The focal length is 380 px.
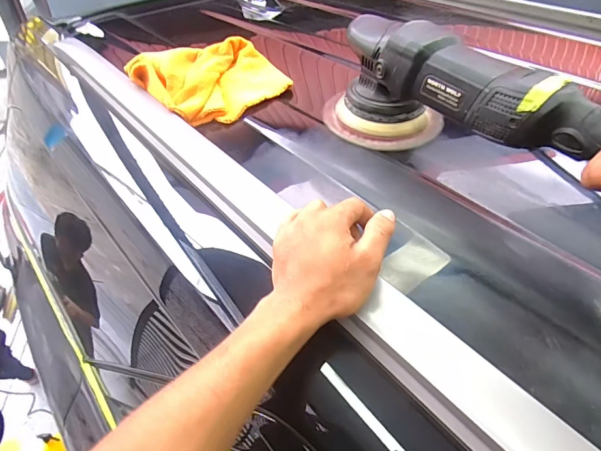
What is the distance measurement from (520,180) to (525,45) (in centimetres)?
59.7

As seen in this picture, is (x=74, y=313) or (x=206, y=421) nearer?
(x=206, y=421)

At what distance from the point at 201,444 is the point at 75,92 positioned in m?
1.092

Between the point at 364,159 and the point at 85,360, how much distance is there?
24.62 inches

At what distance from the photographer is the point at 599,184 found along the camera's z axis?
30.7 centimetres

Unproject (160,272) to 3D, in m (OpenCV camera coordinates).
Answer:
(-0.403, 0.136, 1.097)

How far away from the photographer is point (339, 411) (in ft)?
1.251

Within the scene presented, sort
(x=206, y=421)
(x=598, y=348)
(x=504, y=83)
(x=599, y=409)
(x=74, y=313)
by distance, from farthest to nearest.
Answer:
(x=74, y=313) > (x=504, y=83) > (x=598, y=348) > (x=599, y=409) > (x=206, y=421)

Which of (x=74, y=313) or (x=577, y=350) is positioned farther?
(x=74, y=313)

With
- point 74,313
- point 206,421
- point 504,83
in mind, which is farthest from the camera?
point 74,313

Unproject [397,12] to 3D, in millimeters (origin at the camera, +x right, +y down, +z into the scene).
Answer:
(261, -571, 1019)

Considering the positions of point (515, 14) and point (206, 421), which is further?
point (515, 14)

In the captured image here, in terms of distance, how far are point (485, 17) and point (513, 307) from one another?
951mm

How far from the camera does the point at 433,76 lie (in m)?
0.415

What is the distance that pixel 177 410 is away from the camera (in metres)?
0.251

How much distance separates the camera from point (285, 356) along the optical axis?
29.0 cm

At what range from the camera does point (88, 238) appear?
108.0cm

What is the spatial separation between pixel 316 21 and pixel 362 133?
24.12 inches

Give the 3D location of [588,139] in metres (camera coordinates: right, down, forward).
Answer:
(0.245, -0.073, 0.324)

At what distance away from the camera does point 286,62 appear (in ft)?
3.370

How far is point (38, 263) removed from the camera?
941mm

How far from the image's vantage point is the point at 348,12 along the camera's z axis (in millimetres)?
991

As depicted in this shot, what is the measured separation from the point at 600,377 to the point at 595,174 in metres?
0.162
